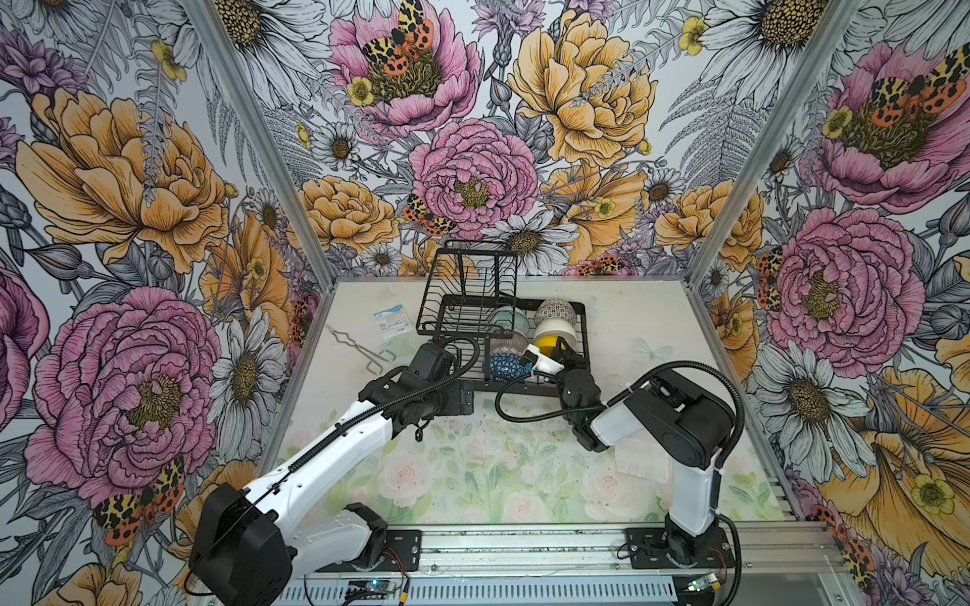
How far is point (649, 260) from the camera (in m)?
1.237
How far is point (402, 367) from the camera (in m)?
0.633
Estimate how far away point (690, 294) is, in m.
1.242
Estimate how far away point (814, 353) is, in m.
0.818
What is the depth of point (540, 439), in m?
0.904
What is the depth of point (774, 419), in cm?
93.3
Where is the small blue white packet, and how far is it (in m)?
(391, 321), 1.120 m
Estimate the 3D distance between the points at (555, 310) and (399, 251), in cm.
51.9
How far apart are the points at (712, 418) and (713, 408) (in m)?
0.015
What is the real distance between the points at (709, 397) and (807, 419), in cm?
48.2
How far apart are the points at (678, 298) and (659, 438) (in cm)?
78.0
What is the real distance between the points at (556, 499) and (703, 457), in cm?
40.4
